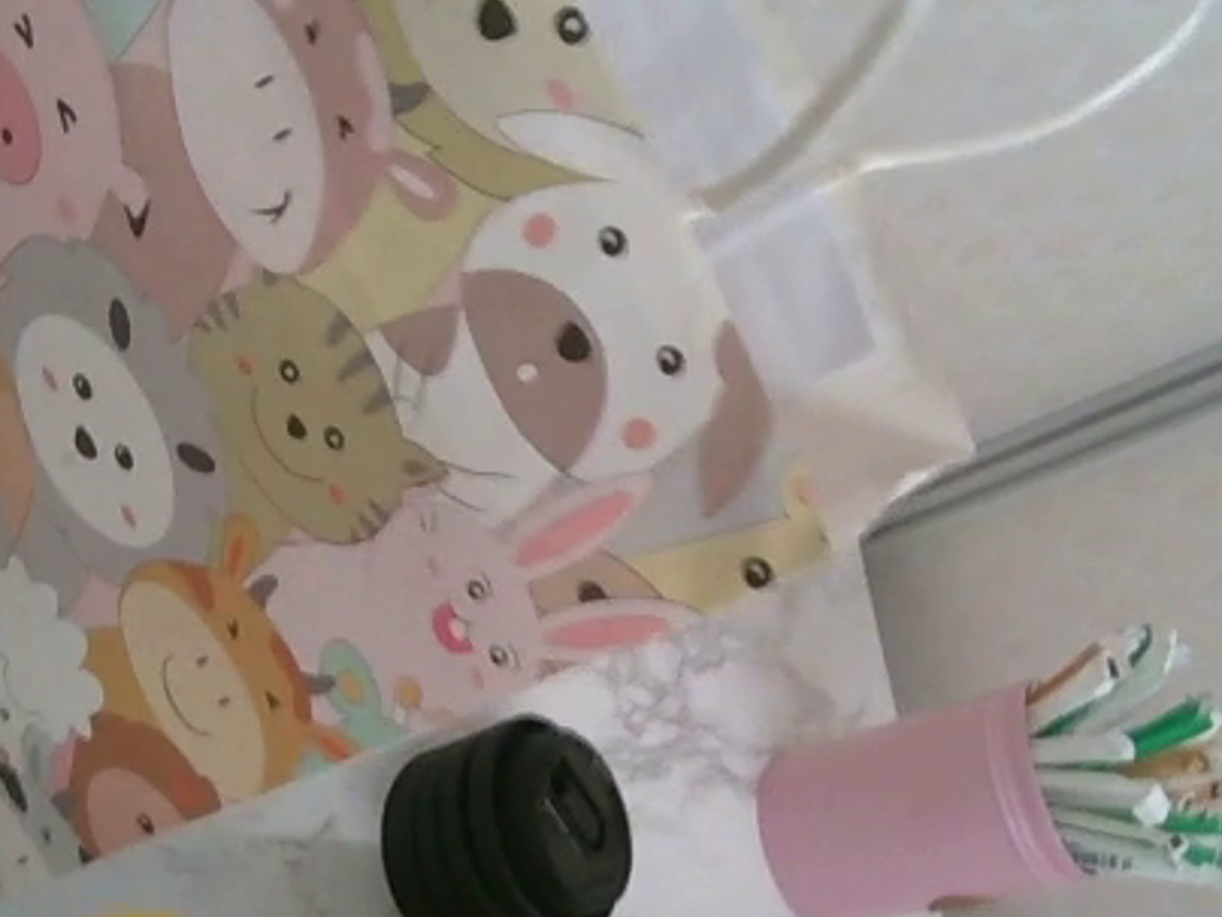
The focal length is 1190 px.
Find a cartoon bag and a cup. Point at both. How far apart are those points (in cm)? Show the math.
Cartoon bag: pixel (246, 361), depth ≈ 22.2 cm
Cup: pixel (899, 815), depth ≈ 62.5 cm
Difference in the image plane ≈ 28.4 cm
Depth difference = 62.5 − 22.2 = 40.3 cm
Straight-line distance = √(difference in the image plane² + depth difference²) = √(28.4² + 40.3²) = 49.3 cm
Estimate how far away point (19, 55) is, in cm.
22.6
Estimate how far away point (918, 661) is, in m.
0.947
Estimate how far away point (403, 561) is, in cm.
22.0
